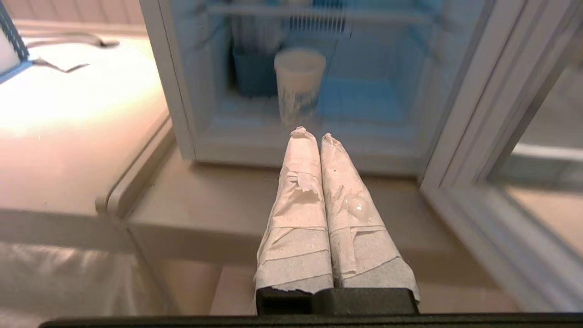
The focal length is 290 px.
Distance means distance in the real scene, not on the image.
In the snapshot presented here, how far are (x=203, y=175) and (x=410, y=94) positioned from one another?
0.33 meters

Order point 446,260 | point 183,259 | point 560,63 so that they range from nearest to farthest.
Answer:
1. point 560,63
2. point 446,260
3. point 183,259

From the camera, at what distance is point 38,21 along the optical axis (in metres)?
0.93

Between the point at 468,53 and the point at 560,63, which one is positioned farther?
the point at 468,53

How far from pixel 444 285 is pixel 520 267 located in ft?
0.51

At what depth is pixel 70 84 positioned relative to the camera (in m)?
0.66

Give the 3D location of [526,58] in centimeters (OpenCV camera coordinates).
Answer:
(19.6, -8.8, 24.4)

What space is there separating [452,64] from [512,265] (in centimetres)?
21.9

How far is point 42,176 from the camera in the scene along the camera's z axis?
431 mm

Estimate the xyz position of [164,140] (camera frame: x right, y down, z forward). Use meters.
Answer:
(-0.206, -0.038, 0.473)

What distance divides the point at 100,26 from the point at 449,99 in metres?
1.05

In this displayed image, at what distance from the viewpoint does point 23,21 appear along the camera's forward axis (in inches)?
36.40

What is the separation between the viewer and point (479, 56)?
0.904ft

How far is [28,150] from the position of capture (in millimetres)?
477

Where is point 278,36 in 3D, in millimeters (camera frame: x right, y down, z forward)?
(-21, -198, 458)

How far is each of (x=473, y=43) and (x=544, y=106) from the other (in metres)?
0.09

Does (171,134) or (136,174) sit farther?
(171,134)

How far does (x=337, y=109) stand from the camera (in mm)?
488

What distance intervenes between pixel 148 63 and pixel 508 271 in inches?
32.81

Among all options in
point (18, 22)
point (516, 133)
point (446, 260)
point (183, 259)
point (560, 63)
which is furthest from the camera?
point (18, 22)

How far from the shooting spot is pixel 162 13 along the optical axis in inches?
12.48

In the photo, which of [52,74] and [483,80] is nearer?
[483,80]

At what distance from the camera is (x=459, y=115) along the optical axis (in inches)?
12.44
